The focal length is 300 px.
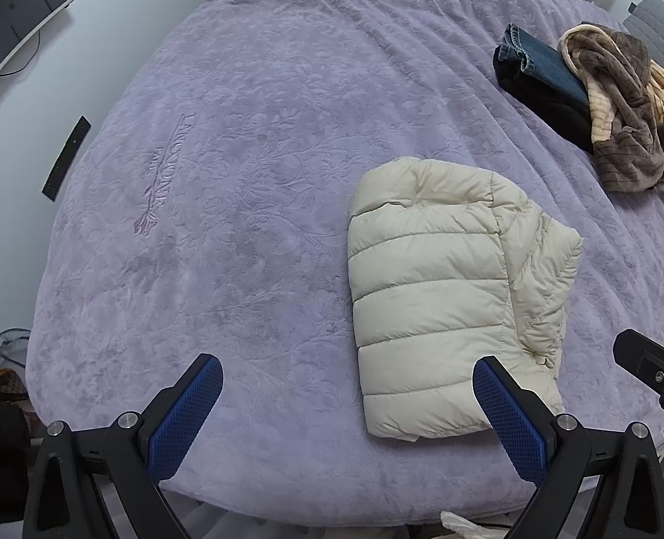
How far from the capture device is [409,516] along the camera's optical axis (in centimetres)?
23.5

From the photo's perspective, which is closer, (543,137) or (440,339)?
(440,339)

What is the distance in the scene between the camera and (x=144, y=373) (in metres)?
0.305

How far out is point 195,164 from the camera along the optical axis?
40.2cm

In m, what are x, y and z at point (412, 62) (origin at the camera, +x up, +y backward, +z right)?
(0.405, -0.466, 0.152)

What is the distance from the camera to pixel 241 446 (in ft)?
0.897

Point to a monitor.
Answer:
(3, 22)

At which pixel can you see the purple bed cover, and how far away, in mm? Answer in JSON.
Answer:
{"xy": [246, 182], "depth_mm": 384}

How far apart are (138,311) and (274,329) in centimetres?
19.4

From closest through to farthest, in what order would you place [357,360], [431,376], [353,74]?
1. [431,376]
2. [357,360]
3. [353,74]

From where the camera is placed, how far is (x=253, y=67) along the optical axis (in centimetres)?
48.7

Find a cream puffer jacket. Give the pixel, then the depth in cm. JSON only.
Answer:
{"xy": [450, 294], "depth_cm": 24.7}

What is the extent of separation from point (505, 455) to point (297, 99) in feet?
1.938

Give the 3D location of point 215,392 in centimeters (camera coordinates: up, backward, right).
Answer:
(-4.7, -10.1, -4.5)

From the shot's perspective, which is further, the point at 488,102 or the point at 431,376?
the point at 488,102

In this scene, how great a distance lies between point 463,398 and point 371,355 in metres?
0.094

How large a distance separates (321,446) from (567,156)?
60.0cm

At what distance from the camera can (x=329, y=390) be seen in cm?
29.4

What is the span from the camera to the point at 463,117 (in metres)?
0.414

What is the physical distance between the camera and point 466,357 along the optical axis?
0.232 m
